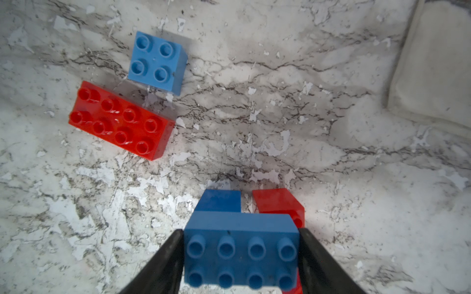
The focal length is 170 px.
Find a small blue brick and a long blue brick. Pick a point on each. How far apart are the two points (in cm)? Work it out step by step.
Small blue brick: at (159, 58), depth: about 11.8 cm
Long blue brick: at (218, 200), depth: about 12.2 cm
Offset across the image: about 10.4 cm
Depth offset = 12.2 - 11.8 = 0.4 cm
Straight-line distance = sqrt(offset across the image^2 + depth offset^2) = sqrt(10.4^2 + 0.4^2) = 10.4 cm
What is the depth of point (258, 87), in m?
0.141
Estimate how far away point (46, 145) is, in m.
0.137
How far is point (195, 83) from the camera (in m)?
0.138
